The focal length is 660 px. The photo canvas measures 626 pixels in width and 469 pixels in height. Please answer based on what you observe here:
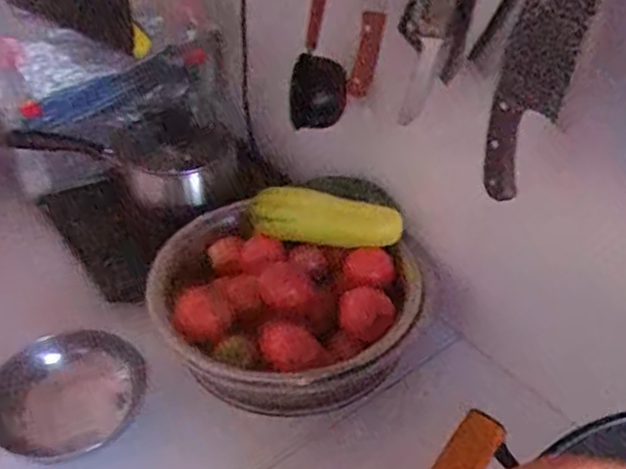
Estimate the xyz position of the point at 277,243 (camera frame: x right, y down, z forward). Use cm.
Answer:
(-4.8, 1.2, 90.1)

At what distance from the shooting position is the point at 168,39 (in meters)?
1.101

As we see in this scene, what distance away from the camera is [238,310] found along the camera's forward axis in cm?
81.9

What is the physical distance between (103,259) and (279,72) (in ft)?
1.655

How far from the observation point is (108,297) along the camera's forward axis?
1.397 metres

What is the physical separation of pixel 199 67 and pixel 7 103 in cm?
31.9

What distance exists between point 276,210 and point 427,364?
292 mm

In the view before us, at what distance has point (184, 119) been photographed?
124.3cm

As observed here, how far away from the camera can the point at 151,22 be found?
1.079 meters

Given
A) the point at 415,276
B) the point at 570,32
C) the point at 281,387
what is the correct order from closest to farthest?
the point at 570,32, the point at 281,387, the point at 415,276

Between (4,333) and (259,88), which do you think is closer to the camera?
(259,88)

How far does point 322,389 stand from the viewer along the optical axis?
738 mm

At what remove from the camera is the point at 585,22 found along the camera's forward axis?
512 millimetres

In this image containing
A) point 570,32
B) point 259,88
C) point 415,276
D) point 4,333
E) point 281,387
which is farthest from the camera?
point 4,333

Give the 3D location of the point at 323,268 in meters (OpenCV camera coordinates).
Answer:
(0.014, 0.045, 0.883)

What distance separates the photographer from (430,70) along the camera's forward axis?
702 millimetres

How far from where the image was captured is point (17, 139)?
1037mm

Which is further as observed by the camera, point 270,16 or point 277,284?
point 270,16

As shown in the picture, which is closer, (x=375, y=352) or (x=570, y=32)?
(x=570, y=32)

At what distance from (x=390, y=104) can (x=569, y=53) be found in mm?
256

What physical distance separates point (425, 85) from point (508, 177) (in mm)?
150

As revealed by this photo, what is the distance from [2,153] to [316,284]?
589 mm

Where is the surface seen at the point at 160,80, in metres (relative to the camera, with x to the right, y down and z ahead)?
(-0.254, -0.257, 1.105)
